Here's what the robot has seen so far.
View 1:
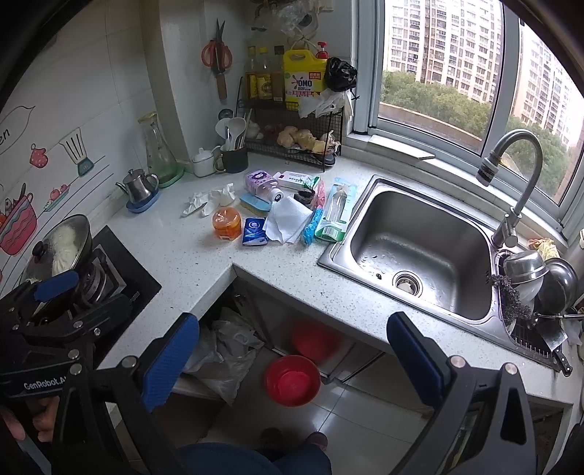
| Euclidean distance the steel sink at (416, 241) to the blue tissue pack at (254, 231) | 540 mm |
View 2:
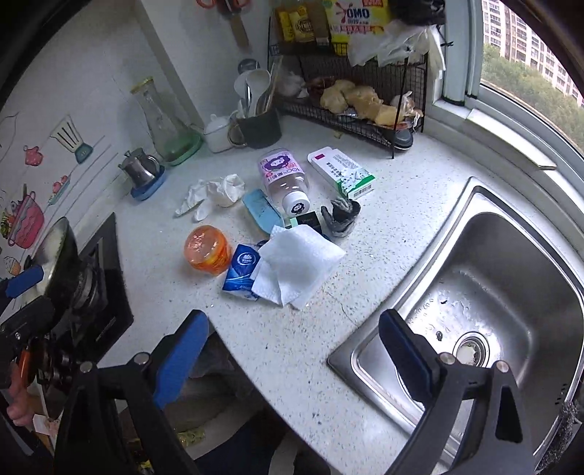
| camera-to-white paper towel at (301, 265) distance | 247 mm |
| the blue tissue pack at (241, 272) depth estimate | 283 mm |
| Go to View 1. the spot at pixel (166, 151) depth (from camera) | 603 mm |
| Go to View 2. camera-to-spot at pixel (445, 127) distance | 342 mm |
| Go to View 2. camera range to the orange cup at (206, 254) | 278 mm |
